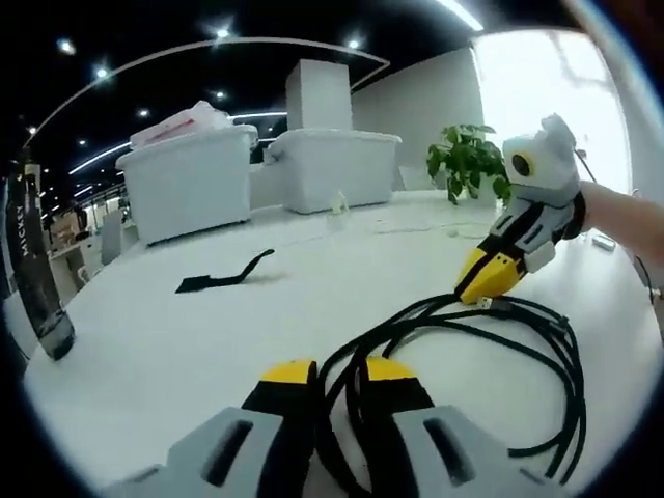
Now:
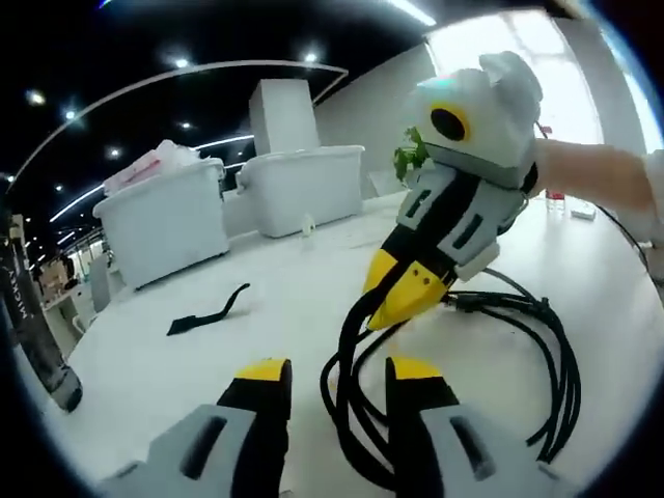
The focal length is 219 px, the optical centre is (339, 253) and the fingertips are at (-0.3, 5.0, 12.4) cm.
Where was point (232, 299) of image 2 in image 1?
[253, 264]
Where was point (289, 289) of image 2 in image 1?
[316, 264]
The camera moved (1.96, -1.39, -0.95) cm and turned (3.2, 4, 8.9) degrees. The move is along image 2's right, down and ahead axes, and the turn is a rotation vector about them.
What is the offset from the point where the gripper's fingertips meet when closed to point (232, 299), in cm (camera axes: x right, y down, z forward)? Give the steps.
Match in image 1: (253, 264)
Lens distortion: small
Corrected for the turn = (253, 264) rotated by (-3.2, -4, -8.9) degrees = (238, 292)
Disparity in y = 292 - 299 = -7 px, too small to triangulate
Estimated depth: about 24.0 cm
Right of the camera: about -13.0 cm
Down from the camera: about 5.6 cm
From the fingertips = (right, down, depth) - fingertips = (-13.0, 5.6, 24.0) - (-0.3, 5.0, 12.4) = (-12.7, 0.6, 11.6) cm
Would closing now pinch that exact spot? no
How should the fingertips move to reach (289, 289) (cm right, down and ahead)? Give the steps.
Match in image 1: (316, 264)
Lens distortion: small
Corrected for the turn = (316, 264) rotated by (-3.2, -4, -8.9) degrees = (303, 281)
Disparity in x = 303 - 289 = 14 px
Pixels from centre = 303 - 339 = -36 px
Depth = (focal length * move right - pixels from centre * move ahead) / disparity = (219 * 1.96 - (-36) * (-0.95)) / 14 = (429.24 - 34.2) / 14 = 395.04 / 14 = 28.2 cm
Right of the camera: about -6.6 cm
Down from the camera: about 4.9 cm
From the fingertips = (right, down, depth) - fingertips = (-6.6, 4.9, 28.2) - (-0.3, 5.0, 12.4) = (-6.3, -0.1, 15.8) cm
Would closing now pinch that exact spot? no
